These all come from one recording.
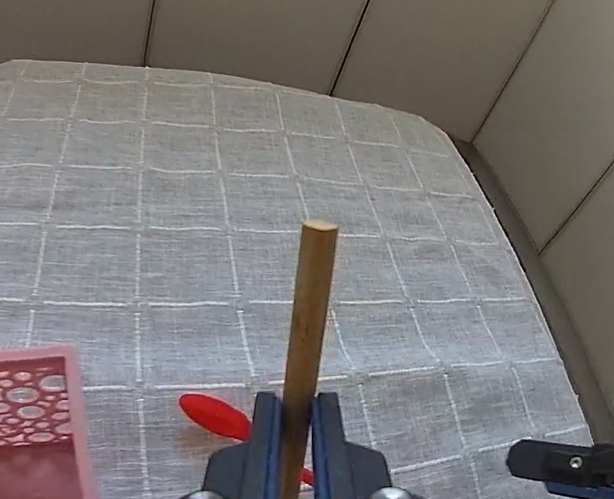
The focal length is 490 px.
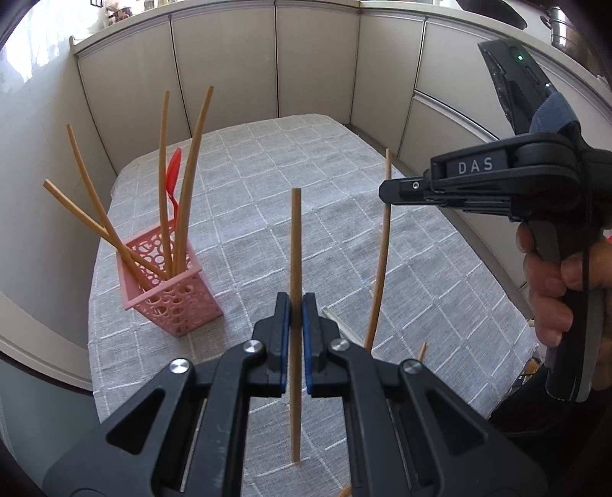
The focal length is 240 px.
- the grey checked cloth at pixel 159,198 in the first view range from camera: 15 inches.
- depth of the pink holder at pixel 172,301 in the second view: 7 inches.
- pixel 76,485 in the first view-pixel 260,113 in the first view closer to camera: Pixel 76,485 in the first view.
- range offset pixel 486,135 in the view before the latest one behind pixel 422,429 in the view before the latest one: 35 inches.
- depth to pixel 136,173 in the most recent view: 17 inches.
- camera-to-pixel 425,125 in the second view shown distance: 29 inches.
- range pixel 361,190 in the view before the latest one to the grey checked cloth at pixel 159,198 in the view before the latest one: 8 inches.
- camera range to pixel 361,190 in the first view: 19 inches.
